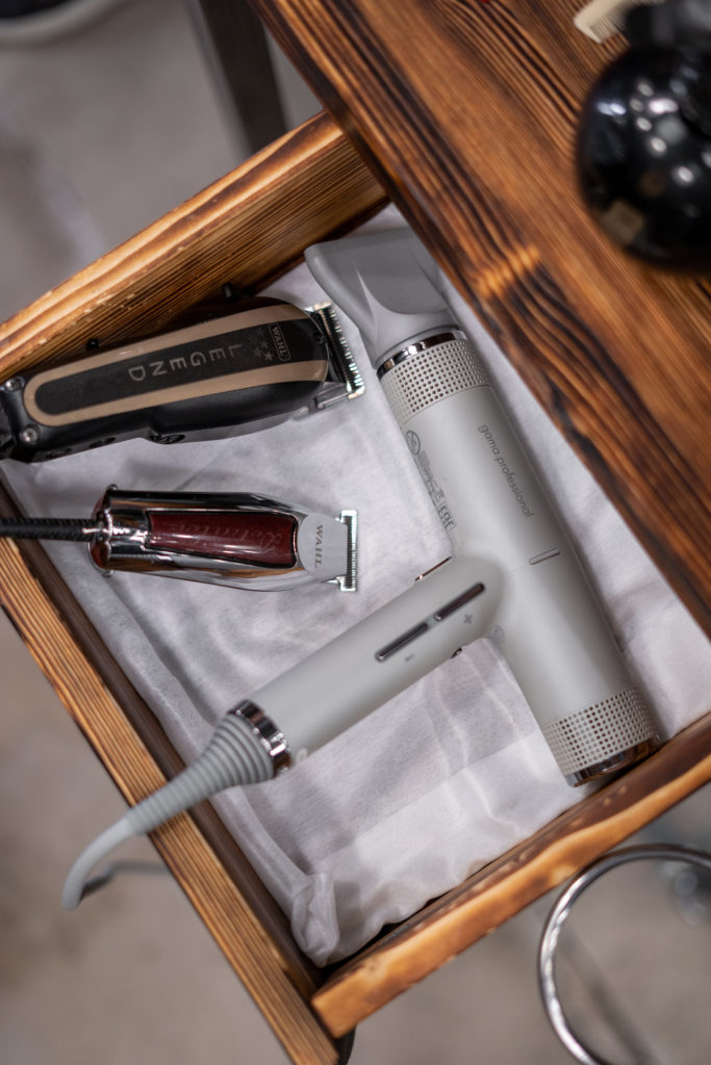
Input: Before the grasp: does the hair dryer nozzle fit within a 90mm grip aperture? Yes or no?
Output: yes
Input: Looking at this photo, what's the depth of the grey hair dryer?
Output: 515mm
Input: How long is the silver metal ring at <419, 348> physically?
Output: 44mm
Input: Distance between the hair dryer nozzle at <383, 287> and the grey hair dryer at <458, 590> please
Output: 150mm
